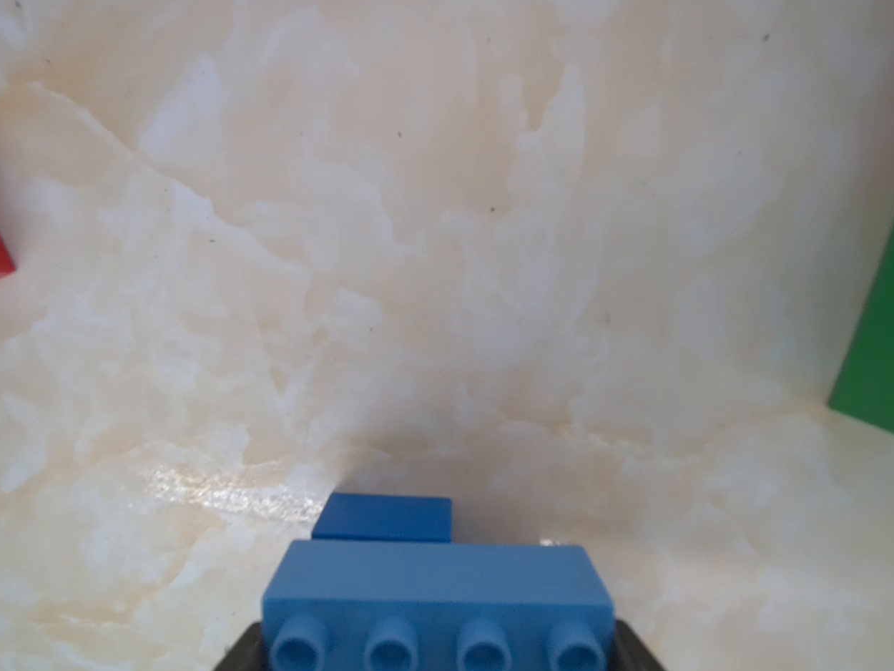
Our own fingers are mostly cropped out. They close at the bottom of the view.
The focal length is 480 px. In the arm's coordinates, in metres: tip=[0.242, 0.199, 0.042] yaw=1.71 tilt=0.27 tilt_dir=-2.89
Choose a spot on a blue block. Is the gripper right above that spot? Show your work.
Blue block: pixel (438, 652)
Going straight down, the gripper lands at: (439, 660)
Error right in the image ~ 0.001 m
Error up in the image ~ 0.011 m
Image right, in the arm's axes = (cos(yaw), sin(yaw)) = (cos(1.71), sin(1.71)) = (-0.139, 0.990)
Image up, in the arm's axes = (-sin(yaw), cos(yaw)) = (-0.990, -0.139)
Move = error right * image right + error up * image up = 0.001 * (-0.139, 0.990) + 0.011 * (-0.990, -0.139) = (-0.011, -0.001) m
Target = tip + move = (0.242, 0.199) + (-0.011, -0.001) = (0.231, 0.198) m
Length of the move = sqrt((-0.011)**2 + (-0.001)**2) = 0.011 m
Lined up (within 0.02 m)? 0.011 < 0.02, so yes
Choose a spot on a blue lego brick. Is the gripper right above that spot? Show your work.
Blue lego brick: pixel (357, 517)
Going straight down, the gripper lands at: (439, 660)
Error right in the image ~ -0.020 m
Error up in the image ~ 0.018 m
Image right, in the arm's axes = (cos(yaw), sin(yaw)) = (cos(1.71), sin(1.71)) = (-0.139, 0.990)
Image up, in the arm's axes = (-sin(yaw), cos(yaw)) = (-0.990, -0.139)
Move = error right * image right + error up * image up = -0.020 * (-0.139, 0.990) + 0.018 * (-0.990, -0.139) = (-0.015, -0.022) m
Target = tip + move = (0.242, 0.199) + (-0.015, -0.022) = (0.227, 0.177) m
Length of the move = sqrt((-0.015)**2 + (-0.022)**2) = 0.027 m
Lined up (within 0.02 m)? 0.027 >= 0.02, so no
